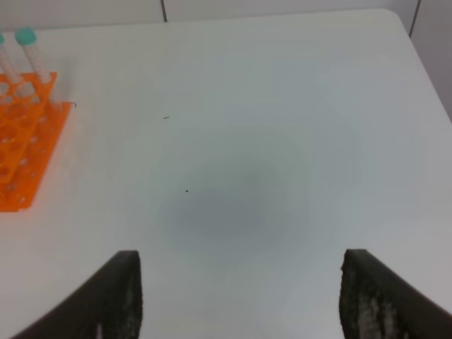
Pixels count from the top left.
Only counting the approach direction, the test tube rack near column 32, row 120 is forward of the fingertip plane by 35.6 centimetres.
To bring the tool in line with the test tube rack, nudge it left.
